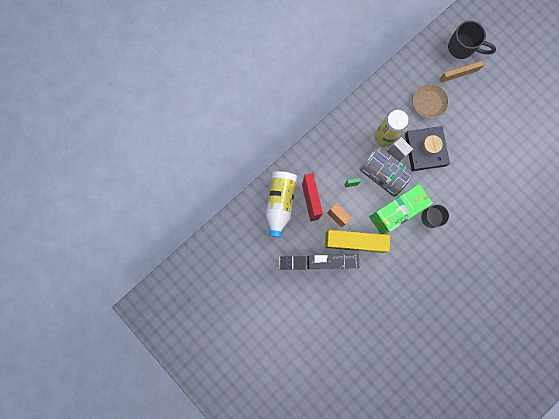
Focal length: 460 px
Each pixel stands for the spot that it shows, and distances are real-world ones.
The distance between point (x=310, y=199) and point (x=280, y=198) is 0.090 m.
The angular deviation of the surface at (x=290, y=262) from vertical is 90°.
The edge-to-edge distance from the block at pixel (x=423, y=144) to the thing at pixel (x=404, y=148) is 0.009 m.
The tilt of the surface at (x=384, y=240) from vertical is 90°.
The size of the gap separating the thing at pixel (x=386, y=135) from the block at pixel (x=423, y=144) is 0.025 m.
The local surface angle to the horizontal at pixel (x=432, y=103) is 0°.
